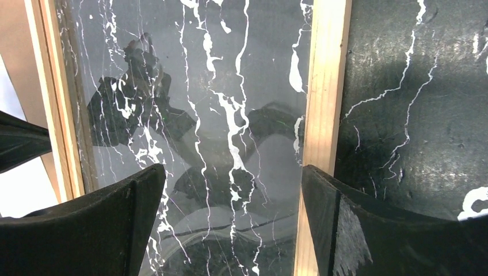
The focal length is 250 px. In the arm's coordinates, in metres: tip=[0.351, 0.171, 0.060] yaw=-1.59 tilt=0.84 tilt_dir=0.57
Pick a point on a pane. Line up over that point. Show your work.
Pane: at (189, 68)
Spot straight below the gripper: (265, 153)
Offset right in the picture: about -0.069 m
Offset up in the picture: about 0.064 m
Picture right, in the arm's axes = (cos(yaw), sin(yaw)) = (cos(-1.59), sin(-1.59)) = (-0.019, -1.000)
Picture up, in the arm's axes = (-sin(yaw), cos(yaw)) = (1.000, -0.019)
Move = offset right * picture right + offset up * picture up = -0.069 * (-0.019, -1.000) + 0.064 * (1.000, -0.019) = (0.065, 0.068) m
Goal = tip + move = (0.351, 0.171) + (0.065, 0.068) = (0.416, 0.239) m
Length of the move = sqrt(0.065^2 + 0.068^2) = 0.094 m
Already lined up (within 0.02 m)? 0.094 >= 0.02, so no
